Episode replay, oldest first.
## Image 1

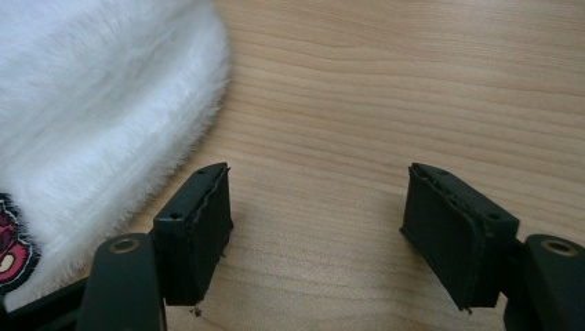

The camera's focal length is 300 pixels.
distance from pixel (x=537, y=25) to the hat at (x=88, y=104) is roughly 22 cm
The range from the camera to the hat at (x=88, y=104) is 12 cm.
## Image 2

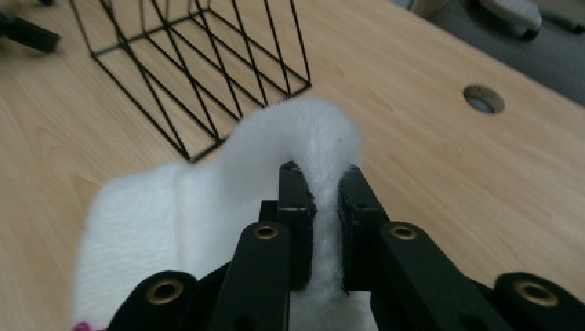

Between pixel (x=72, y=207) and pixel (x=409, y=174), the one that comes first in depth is pixel (x=72, y=207).
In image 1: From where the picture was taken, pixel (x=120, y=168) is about 11 cm away.
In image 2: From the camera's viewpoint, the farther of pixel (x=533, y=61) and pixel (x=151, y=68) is pixel (x=533, y=61).
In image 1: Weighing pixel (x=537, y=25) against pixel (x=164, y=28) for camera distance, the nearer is pixel (x=164, y=28).
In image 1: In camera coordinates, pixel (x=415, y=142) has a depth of 12 cm.
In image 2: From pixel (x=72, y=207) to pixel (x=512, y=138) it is 43 cm.
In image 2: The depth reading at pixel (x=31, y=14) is 37 cm.
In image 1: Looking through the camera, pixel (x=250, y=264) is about 10 cm away.
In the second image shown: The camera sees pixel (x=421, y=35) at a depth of 41 cm.
